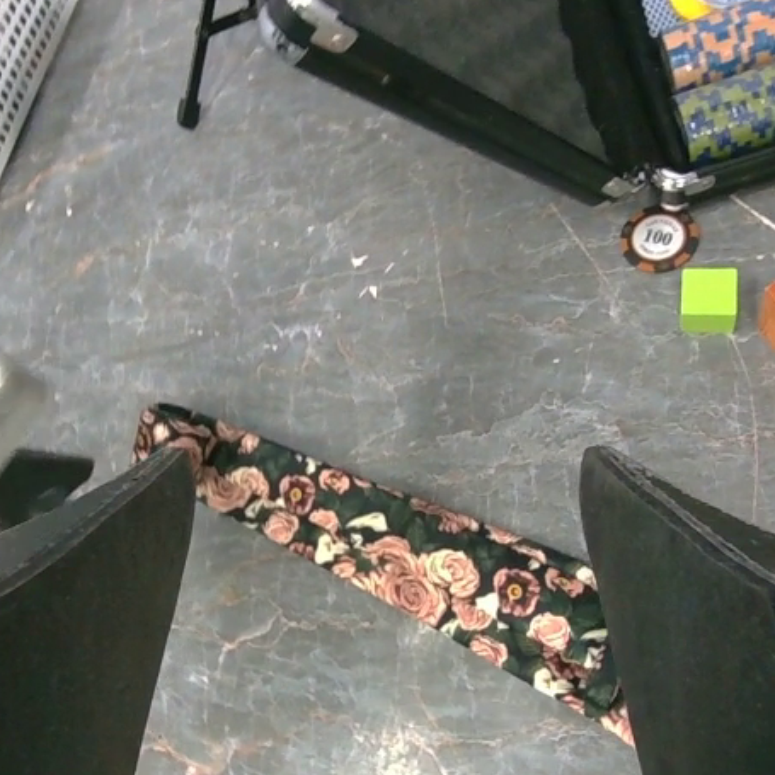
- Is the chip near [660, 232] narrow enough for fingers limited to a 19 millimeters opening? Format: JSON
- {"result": false}
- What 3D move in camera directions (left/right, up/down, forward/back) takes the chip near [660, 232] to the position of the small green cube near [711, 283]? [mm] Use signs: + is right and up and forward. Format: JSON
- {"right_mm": 10, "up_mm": -33, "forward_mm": -41}
